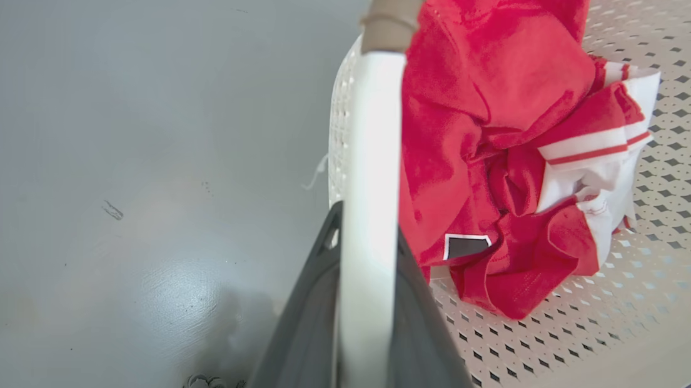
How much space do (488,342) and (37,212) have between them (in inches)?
17.06

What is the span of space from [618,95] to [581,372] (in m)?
0.165

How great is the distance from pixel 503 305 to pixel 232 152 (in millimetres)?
297

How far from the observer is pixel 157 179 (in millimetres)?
333

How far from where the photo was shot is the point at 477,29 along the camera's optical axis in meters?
0.129

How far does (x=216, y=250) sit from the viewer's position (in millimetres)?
358

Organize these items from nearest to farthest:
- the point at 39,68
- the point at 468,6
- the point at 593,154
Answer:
the point at 468,6, the point at 593,154, the point at 39,68

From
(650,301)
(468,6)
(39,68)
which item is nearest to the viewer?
(468,6)

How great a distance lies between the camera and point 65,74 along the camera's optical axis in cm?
29.4

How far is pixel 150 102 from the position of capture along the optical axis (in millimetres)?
320

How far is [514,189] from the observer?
19.9 centimetres

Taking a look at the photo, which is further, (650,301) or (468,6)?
(650,301)

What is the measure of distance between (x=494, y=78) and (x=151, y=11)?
34.6 centimetres

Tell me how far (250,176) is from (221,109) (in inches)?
3.09

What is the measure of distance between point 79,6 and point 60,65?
61 mm

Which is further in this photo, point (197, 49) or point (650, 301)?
point (197, 49)

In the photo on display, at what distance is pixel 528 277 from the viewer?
0.669 feet

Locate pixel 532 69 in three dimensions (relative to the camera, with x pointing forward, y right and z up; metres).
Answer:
(0.133, 0.083, 0.055)

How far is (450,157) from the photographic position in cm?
13.3

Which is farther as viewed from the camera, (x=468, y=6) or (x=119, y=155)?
(x=119, y=155)

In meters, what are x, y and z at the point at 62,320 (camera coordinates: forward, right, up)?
(0.332, -0.317, -0.143)

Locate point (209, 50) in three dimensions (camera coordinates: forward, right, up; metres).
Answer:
(0.322, -0.144, 0.152)

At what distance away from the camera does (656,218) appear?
0.207 metres
